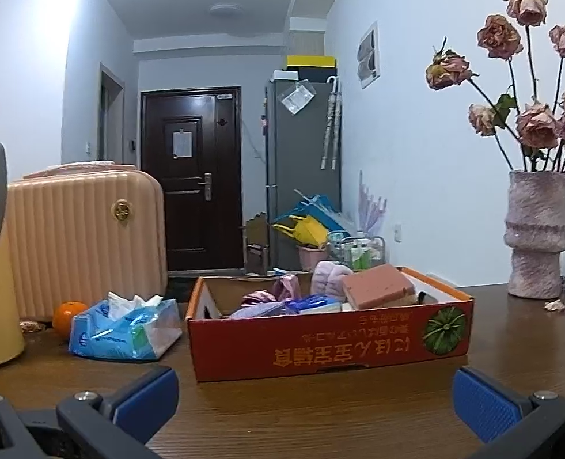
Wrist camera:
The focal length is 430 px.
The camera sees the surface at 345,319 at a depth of 44.4 cm.
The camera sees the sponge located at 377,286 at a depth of 50.5 cm.
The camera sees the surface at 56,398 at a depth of 38.4 cm.
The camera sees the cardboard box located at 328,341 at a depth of 44.6 cm.
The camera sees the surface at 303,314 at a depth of 43.8 cm.
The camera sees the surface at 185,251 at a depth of 495.6 cm.
